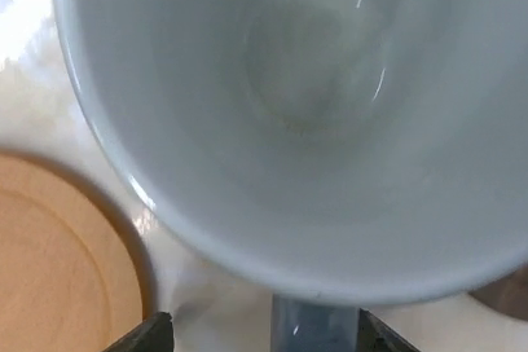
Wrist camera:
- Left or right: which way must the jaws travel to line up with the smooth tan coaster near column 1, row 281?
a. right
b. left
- b
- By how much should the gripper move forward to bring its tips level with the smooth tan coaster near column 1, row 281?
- 7 mm
